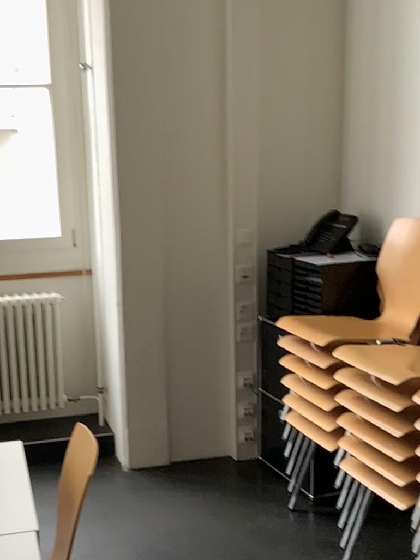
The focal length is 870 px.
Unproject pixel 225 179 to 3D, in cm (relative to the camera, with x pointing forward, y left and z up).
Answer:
(408, -7, 46)

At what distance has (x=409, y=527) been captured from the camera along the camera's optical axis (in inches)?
132

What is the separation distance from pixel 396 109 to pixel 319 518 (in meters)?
1.74

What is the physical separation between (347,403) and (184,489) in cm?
114

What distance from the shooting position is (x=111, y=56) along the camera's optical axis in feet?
12.8

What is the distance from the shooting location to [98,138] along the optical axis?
13.8ft

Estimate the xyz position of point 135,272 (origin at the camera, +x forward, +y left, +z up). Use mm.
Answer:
(3966, 341, 31)

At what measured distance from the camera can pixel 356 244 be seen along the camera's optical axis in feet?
12.6

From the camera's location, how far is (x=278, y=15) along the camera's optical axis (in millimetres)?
4029

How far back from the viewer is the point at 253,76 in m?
4.04

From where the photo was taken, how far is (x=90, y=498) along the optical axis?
3.82 meters

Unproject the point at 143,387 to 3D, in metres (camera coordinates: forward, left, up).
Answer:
(4.07, 0.31, -0.51)

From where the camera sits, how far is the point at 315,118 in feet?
13.7

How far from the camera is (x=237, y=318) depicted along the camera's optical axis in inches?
165
